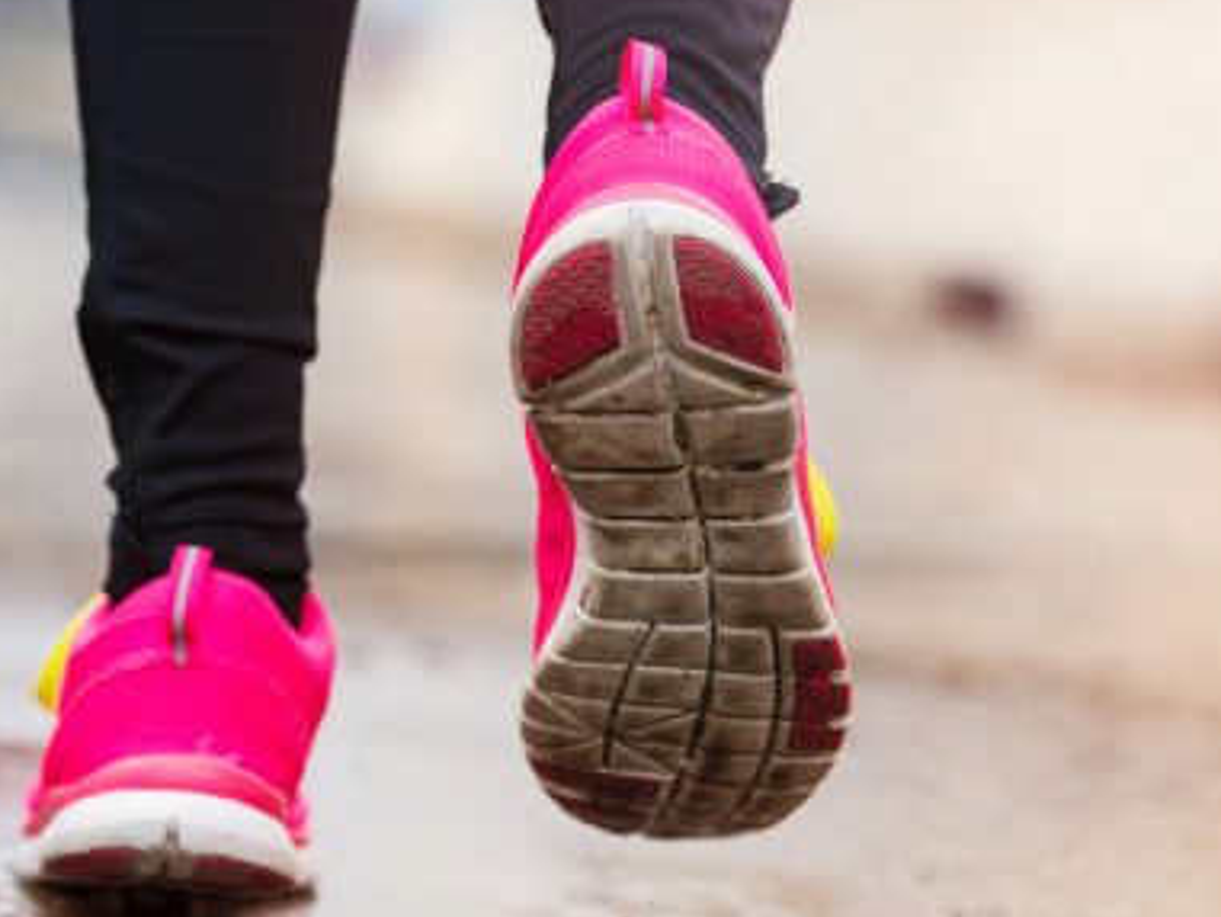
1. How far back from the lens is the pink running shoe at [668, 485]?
The depth is 4.5 ft.
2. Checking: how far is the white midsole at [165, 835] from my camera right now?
It's 4.7 ft away.
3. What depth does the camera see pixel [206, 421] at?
4.8 ft.
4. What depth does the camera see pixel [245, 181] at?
Around 4.8 ft.
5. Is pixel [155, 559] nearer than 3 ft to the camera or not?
no
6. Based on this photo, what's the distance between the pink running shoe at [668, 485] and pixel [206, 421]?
0.6 ft or so.
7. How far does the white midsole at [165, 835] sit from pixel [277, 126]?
roughly 0.8 ft
